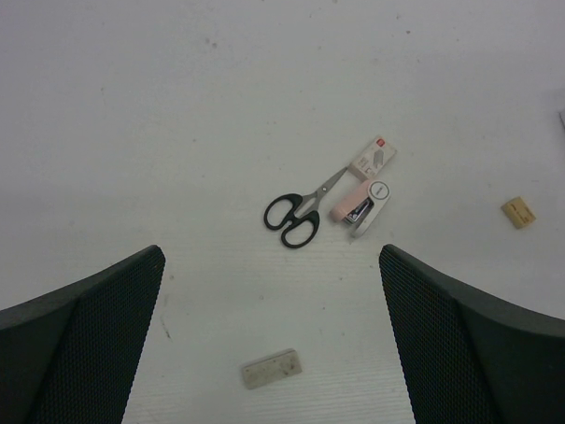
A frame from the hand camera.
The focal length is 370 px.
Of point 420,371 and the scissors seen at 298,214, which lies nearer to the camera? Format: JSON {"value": "point 420,371"}
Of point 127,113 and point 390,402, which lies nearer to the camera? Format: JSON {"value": "point 390,402"}
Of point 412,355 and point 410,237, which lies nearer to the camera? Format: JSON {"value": "point 412,355"}
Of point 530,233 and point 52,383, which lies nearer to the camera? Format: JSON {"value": "point 52,383"}
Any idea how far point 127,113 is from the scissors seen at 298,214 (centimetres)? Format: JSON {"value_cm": 22.5}
